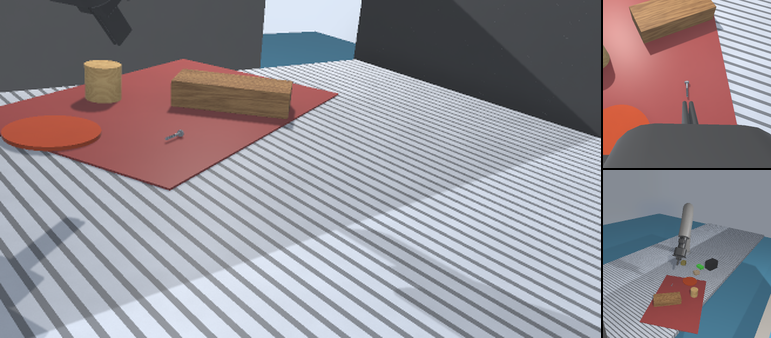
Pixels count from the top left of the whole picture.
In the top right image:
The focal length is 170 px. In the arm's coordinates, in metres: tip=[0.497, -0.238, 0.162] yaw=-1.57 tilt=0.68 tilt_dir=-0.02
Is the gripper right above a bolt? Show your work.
Bolt: at (687, 87)
Going straight down, the gripper lands at: (680, 130)
Offset right in the picture ≈ 0.009 m
Offset up in the picture ≈ 0.060 m
Picture right, in the arm's axes = (cos(yaw), sin(yaw)) = (cos(-1.57), sin(-1.57)) = (0.001, -1.000)
Picture up, in the arm's axes = (-sin(yaw), cos(yaw)) = (1.000, 0.001)
Move = offset right * picture right + offset up * picture up = 0.009 * (0.001, -1.000) + 0.060 * (1.000, 0.001) = (0.060, -0.009) m
Goal = tip + move = (0.497, -0.238) + (0.060, -0.009) = (0.557, -0.247) m
Length of the move = sqrt(0.060^2 + (-0.009)^2) = 0.061 m
Lined up (within 0.02 m)? 0.061 >= 0.02, so no
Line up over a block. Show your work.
Block: at (672, 13)
Going straight down, the gripper lands at: (680, 130)
Offset right in the picture ≈ -0.017 m
Offset up in the picture ≈ 0.183 m
Picture right, in the arm's axes = (cos(yaw), sin(yaw)) = (cos(-1.57), sin(-1.57)) = (0.001, -1.000)
Picture up, in the arm's axes = (-sin(yaw), cos(yaw)) = (1.000, 0.001)
Move = offset right * picture right + offset up * picture up = -0.017 * (0.001, -1.000) + 0.183 * (1.000, 0.001) = (0.183, 0.017) m
Goal = tip + move = (0.497, -0.238) + (0.183, 0.017) = (0.680, -0.221) m
Length of the move = sqrt(0.183^2 + 0.017^2) = 0.184 m
Already lined up (within 0.02 m)? 0.184 >= 0.02, so no
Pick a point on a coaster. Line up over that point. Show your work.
Coaster: at (607, 133)
Going straight down, the gripper lands at: (680, 130)
Offset right in the picture ≈ -0.095 m
Offset up in the picture ≈ -0.006 m
Picture right, in the arm's axes = (cos(yaw), sin(yaw)) = (cos(-1.57), sin(-1.57)) = (0.001, -1.000)
Picture up, in the arm's axes = (-sin(yaw), cos(yaw)) = (1.000, 0.001)
Move = offset right * picture right + offset up * picture up = -0.095 * (0.001, -1.000) + (-0.006) * (1.000, 0.001) = (-0.006, 0.095) m
Goal = tip + move = (0.497, -0.238) + (-0.006, 0.095) = (0.491, -0.143) m
Length of the move = sqrt((-0.006)^2 + 0.095^2) = 0.095 m
Already lined up (within 0.02 m)? 0.095 >= 0.02, so no
